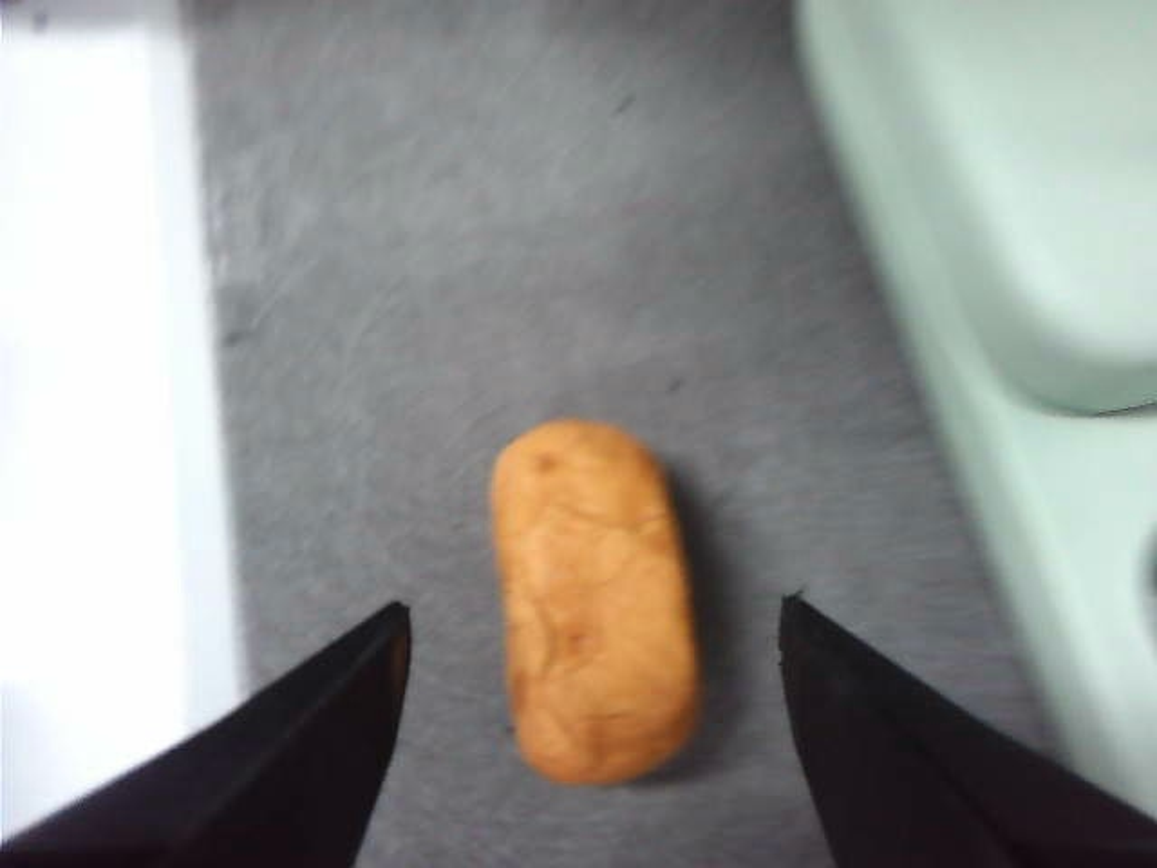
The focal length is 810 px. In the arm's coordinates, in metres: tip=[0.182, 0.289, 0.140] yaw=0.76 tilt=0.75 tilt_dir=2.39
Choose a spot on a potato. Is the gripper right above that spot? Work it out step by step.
Potato: at (597, 592)
Going straight down, the gripper lands at: (609, 672)
Gap right in the image ≈ -0.003 m
Gap up in the image ≈ 0.018 m
Image right, in the arm's axes = (cos(yaw), sin(yaw)) = (cos(0.76), sin(0.76)) = (0.725, 0.689)
Image up, in the arm's axes = (-sin(yaw), cos(yaw)) = (-0.689, 0.725)
Move = gap right · image right + gap up · image up = -0.003 · (0.725, 0.689) + 0.018 · (-0.689, 0.725) = (-0.015, 0.011) m
Goal = tip + move = (0.182, 0.289) + (-0.015, 0.011) = (0.167, 0.300) m
Length of the move = √((-0.015)² + 0.011²) = 0.019 m
Lined up (within 0.02 m)? 0.019 < 0.02, so yes
